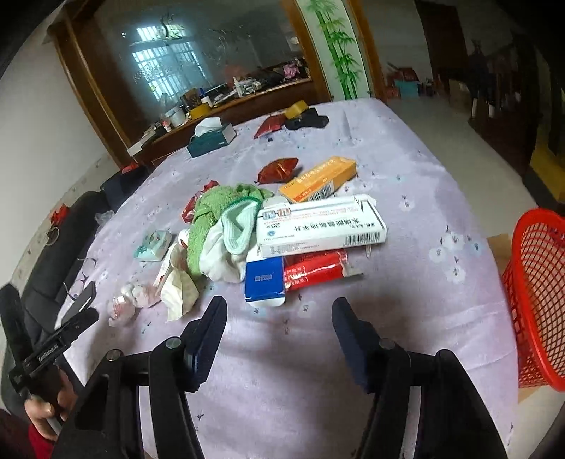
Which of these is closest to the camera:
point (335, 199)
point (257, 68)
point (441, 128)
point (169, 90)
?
point (335, 199)

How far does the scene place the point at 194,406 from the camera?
0.478 feet

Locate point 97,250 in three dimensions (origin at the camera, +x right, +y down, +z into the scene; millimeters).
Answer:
(-540, 20, 482)

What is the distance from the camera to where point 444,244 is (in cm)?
16.5

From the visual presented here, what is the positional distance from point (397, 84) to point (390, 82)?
220 millimetres

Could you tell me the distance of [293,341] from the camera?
16.7cm

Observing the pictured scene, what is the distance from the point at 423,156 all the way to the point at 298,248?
0.880 ft

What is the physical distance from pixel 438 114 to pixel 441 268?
3213 millimetres

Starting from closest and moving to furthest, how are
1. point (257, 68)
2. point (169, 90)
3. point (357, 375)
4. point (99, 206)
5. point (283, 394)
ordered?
point (357, 375) → point (283, 394) → point (257, 68) → point (169, 90) → point (99, 206)

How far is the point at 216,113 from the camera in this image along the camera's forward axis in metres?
0.845

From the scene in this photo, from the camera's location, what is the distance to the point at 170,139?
0.988 meters

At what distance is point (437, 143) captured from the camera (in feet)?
5.015

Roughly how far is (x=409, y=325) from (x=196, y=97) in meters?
1.268

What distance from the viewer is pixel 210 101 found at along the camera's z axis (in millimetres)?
885

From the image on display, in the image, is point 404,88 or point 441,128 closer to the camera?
point 441,128

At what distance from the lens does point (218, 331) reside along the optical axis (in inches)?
3.56

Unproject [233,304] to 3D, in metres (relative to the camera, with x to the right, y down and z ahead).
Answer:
(-0.047, 0.062, 0.216)

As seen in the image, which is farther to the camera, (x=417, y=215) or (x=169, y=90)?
(x=169, y=90)

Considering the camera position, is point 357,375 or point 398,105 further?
point 398,105

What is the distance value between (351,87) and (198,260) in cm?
104.4

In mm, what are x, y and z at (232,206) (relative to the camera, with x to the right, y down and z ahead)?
(-44, -37, 203)

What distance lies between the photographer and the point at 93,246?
50.8 cm

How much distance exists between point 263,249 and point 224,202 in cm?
10.7
